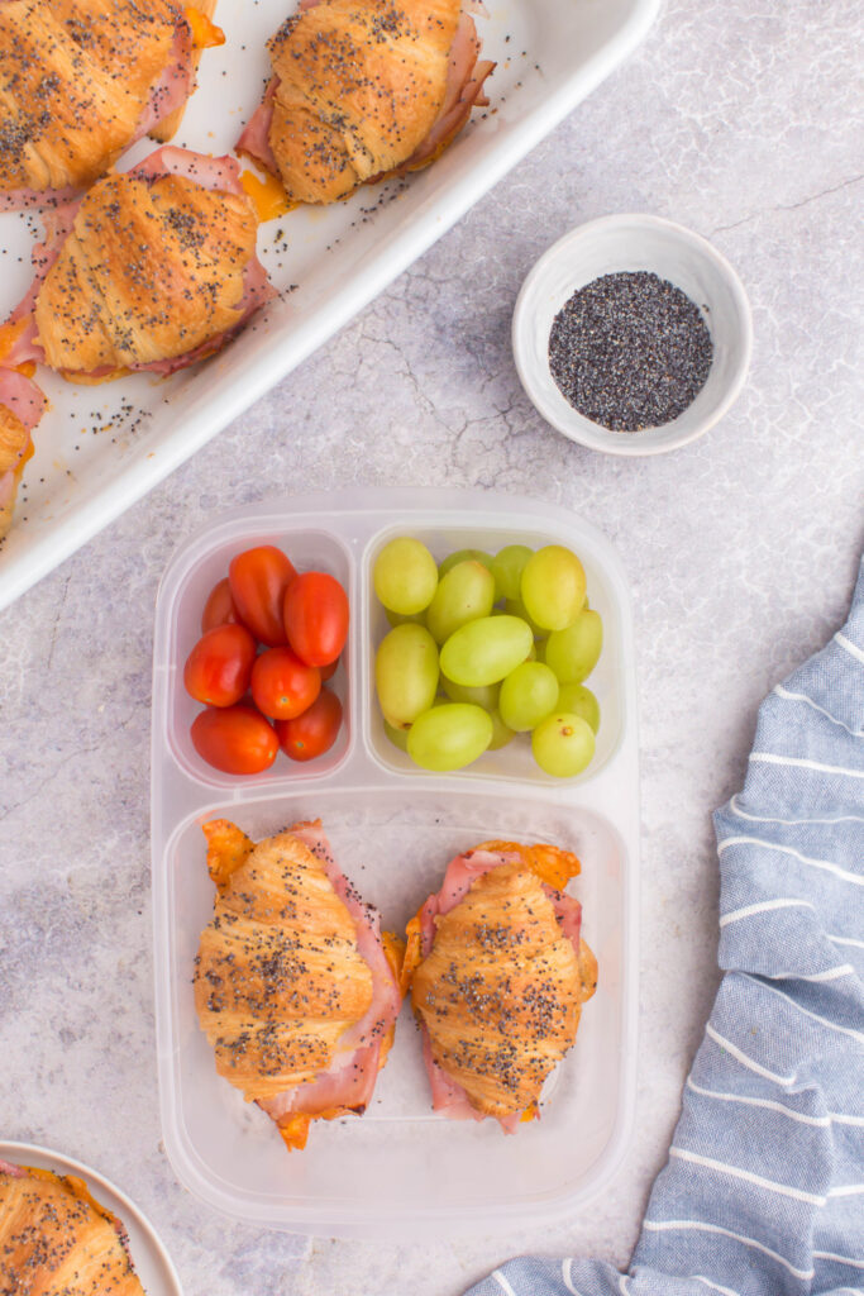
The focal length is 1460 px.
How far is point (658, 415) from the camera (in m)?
0.447
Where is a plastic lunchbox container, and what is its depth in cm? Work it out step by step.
Position in the image: (395, 873)
Endpoints: (385, 495), (406, 1237)
Span in the image = √((406 − 385)² + (1237 − 495)²) = 742 px
Actual span ≈ 22.7 cm
Distance from the camera = focal length × actual span / span in the image = 1460 × 22.7 / 742 = 44.7 cm
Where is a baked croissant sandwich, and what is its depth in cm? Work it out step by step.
Position in the image: (292, 977)
Endpoints: (267, 841), (304, 1146)
Span in the image = √((304 − 267)² + (1146 − 841)²) = 307 px
Actual span ≈ 8.9 cm
Distance from the camera = focal length × actual span / span in the image = 1460 × 8.9 / 307 = 42.3 cm
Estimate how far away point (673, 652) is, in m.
0.464
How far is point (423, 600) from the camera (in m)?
0.427
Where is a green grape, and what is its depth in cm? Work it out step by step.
Position in the image: (406, 672)
Endpoints: (400, 725), (411, 625)
Span in the image = √((411 − 400)² + (725 − 625)²) = 101 px
Actual span ≈ 2.9 cm
Distance from the camera = focal length × actual span / span in the image = 1460 × 2.9 / 101 = 41.9 cm
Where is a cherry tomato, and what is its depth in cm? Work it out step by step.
Position in the image: (262, 591)
Endpoints: (257, 547), (271, 647)
Span in the image = √((271 − 257)² + (647 − 547)²) = 101 px
Actual span ≈ 2.9 cm
Distance from the camera = focal length × actual span / span in the image = 1460 × 2.9 / 101 = 41.9 cm
